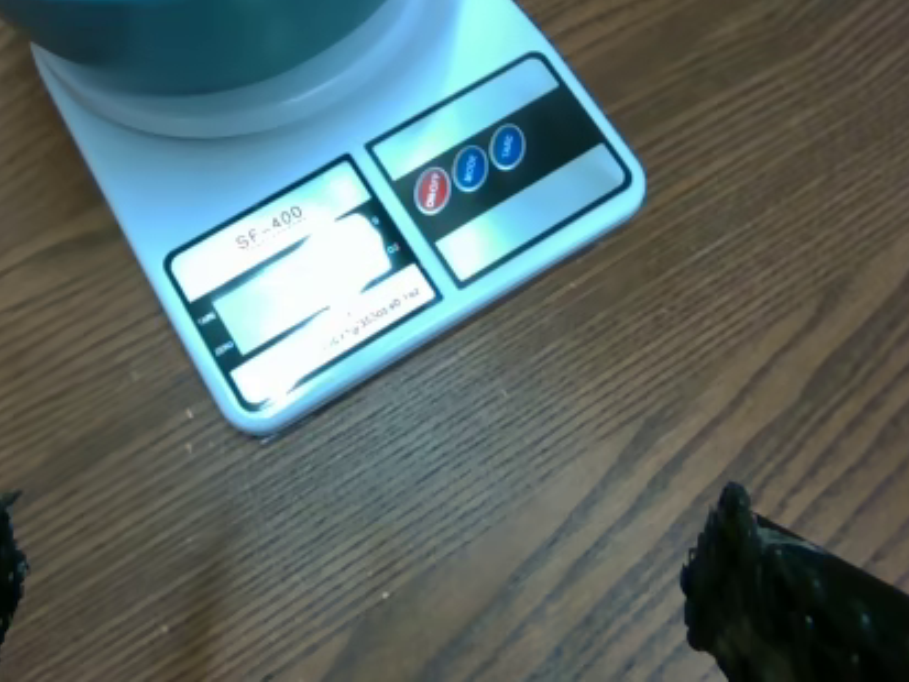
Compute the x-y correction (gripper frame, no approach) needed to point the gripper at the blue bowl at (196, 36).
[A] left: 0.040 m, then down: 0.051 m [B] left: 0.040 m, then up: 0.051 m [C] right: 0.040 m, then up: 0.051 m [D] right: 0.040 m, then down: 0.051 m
B

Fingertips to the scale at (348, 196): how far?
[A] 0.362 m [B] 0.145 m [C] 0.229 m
B

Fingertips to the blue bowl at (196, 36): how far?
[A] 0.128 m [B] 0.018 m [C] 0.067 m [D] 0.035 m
A

